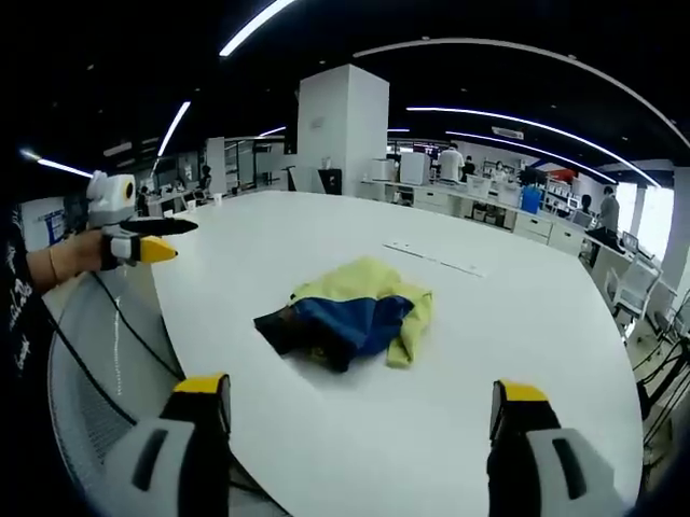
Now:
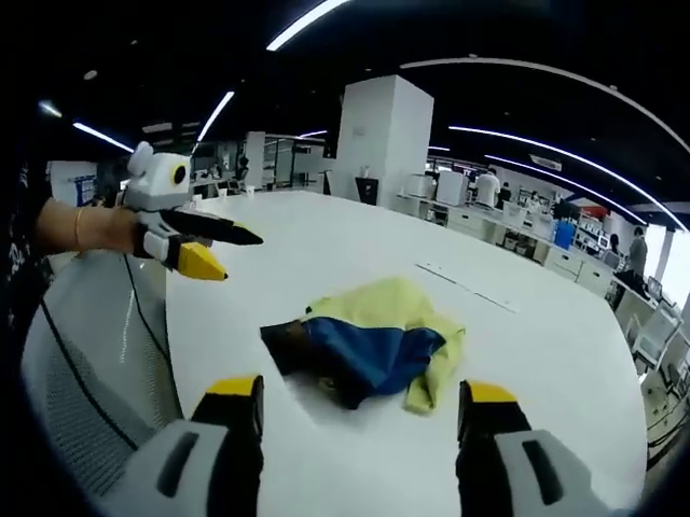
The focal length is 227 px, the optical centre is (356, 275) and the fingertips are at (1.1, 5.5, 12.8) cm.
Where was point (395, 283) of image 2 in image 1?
[364, 262]
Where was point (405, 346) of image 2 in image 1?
[379, 312]
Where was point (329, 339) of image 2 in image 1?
[315, 313]
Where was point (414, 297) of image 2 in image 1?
[382, 271]
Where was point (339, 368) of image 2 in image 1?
[327, 338]
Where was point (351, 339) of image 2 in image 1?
[333, 312]
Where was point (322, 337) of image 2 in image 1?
[309, 313]
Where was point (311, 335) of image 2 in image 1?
[299, 314]
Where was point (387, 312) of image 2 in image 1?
[360, 286]
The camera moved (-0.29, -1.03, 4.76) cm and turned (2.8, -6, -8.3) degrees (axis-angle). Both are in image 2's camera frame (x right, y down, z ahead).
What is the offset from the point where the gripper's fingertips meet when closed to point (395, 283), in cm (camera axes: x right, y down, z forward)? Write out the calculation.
Same point in image 1: (364, 262)
Lens distortion: small
Corrected for the turn = (364, 262) rotated by (-2.8, 6, 8.3) degrees = (389, 276)
Shift in y = 276 − 283 = -7 px, too small to triangulate
Estimated depth ≈ 29.6 cm
Right of the camera ≈ 5.1 cm
Down from the camera ≈ 1.2 cm
From the fingertips = (right, down, depth) − fingertips = (5.1, 1.2, 29.6) − (1.1, 5.5, 12.8) = (4.0, -4.3, 16.8) cm
Between the fingers? no
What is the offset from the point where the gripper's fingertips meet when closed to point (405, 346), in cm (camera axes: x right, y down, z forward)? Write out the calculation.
Same point in image 1: (379, 312)
Lens distortion: too large to triangulate
Estimated depth ≈ 24.8 cm
Right of the camera ≈ 5.7 cm
Down from the camera ≈ 8.2 cm
From the fingertips = (right, down, depth) − fingertips = (5.7, 8.2, 24.8) − (1.1, 5.5, 12.8) = (4.6, 2.7, 12.0) cm
Between the fingers? no
